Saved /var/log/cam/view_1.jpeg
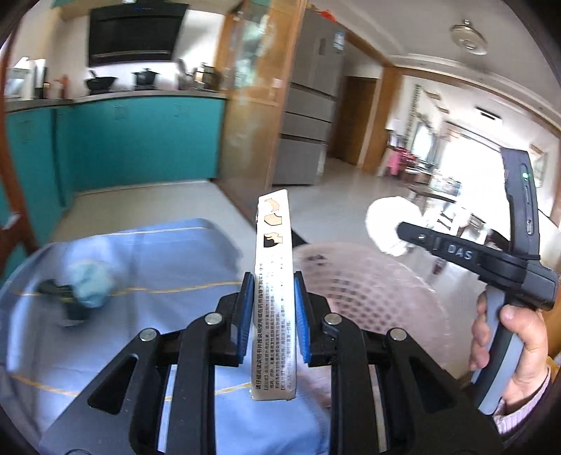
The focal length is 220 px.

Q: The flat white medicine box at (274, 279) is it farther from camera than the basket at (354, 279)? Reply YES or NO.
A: NO.
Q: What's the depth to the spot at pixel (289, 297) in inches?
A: 4.1 inches.
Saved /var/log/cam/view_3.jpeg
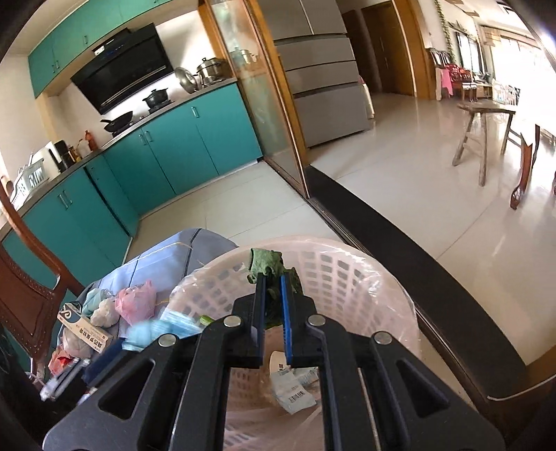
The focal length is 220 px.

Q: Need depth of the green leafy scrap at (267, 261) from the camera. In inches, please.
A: 4.7 inches.
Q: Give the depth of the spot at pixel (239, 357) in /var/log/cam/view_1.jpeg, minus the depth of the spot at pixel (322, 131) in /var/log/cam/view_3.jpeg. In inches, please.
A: -64.1 inches.
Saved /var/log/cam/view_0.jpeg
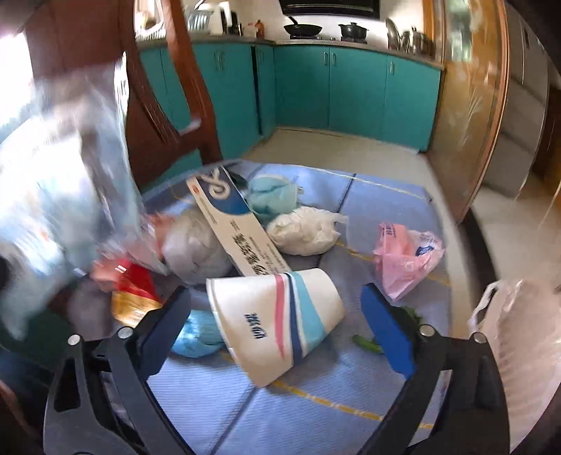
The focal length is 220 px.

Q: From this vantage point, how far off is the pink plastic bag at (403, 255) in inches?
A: 6.0 inches.
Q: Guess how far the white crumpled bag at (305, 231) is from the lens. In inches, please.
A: 8.2 inches.
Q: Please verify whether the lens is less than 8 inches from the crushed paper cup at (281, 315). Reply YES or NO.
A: YES.
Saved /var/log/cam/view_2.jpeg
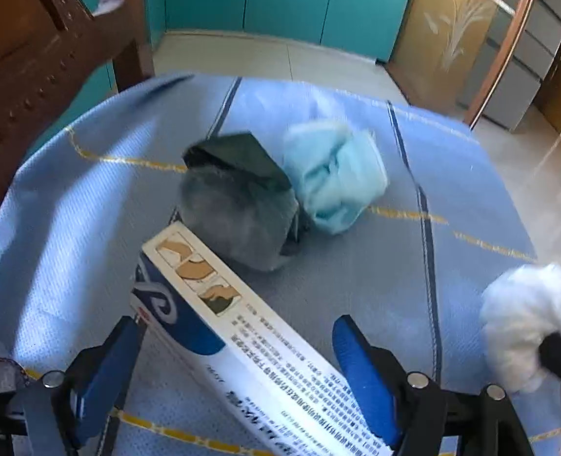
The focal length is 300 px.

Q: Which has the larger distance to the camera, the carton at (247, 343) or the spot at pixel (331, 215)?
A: The spot at pixel (331, 215).
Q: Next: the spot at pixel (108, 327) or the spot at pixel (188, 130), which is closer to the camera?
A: The spot at pixel (108, 327).
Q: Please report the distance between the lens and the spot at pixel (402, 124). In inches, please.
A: 11.0 inches.
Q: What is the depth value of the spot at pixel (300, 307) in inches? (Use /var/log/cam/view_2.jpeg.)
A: 6.0 inches.
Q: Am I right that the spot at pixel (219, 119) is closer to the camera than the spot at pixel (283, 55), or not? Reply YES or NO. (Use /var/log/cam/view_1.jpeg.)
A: NO.
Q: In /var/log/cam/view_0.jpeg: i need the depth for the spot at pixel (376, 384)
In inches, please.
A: 4.9 inches.
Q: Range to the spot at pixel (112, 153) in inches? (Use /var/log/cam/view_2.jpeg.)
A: 7.7 inches.
